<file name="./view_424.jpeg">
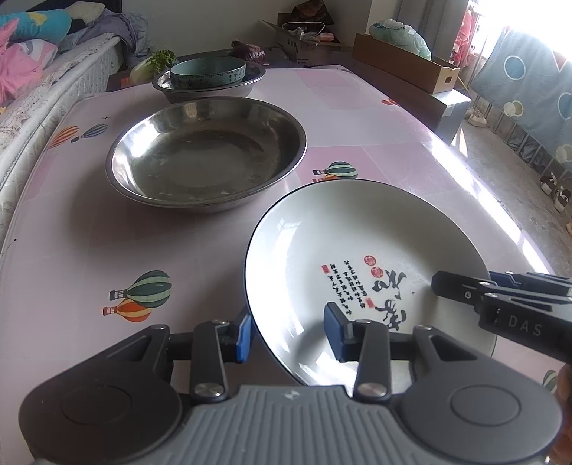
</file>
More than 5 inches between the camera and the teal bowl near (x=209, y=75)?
yep

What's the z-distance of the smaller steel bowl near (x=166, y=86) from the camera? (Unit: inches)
The camera is 12.8 inches from the smaller steel bowl near (x=166, y=86).

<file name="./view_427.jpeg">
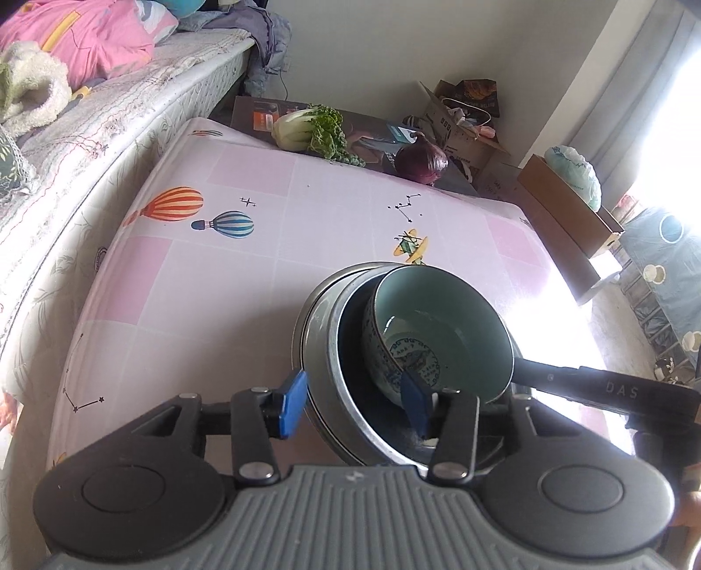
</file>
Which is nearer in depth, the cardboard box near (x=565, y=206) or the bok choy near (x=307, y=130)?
The closer one is the bok choy.

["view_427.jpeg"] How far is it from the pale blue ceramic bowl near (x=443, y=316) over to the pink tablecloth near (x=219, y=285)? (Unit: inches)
I get 7.3 inches.

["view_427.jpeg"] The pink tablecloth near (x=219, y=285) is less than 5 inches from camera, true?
nope

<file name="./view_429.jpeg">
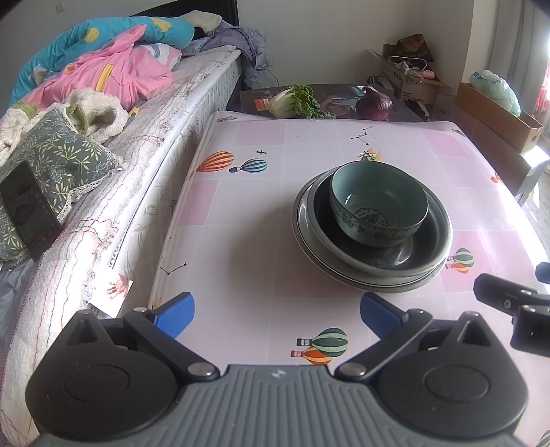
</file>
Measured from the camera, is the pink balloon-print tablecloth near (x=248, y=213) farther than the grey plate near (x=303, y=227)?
yep

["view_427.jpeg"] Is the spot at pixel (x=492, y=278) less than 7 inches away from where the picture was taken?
nope

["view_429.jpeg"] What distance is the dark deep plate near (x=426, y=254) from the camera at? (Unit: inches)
It's 9.7 inches away.

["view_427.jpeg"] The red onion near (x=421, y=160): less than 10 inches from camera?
nope

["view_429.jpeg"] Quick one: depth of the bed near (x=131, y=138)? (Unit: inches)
That's 17.3 inches.

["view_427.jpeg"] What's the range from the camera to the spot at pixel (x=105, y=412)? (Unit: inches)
Maybe 6.4 inches.

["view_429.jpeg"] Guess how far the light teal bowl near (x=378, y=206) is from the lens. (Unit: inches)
That's 12.2 inches.

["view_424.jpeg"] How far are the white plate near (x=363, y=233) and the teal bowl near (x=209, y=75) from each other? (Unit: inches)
Estimated: 11.1 inches.

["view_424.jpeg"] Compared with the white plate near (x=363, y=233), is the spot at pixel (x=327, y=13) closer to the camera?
nope

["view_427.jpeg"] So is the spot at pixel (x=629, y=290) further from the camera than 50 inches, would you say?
yep

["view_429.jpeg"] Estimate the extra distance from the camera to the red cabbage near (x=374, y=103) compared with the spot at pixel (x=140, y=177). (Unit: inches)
The red cabbage near (x=374, y=103) is farther by 7.1 inches.

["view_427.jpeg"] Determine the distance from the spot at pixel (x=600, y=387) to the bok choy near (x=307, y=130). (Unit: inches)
About 20.6 inches, straight-line.

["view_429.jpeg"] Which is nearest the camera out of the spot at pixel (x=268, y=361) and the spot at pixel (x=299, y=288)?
The closer one is the spot at pixel (x=268, y=361).

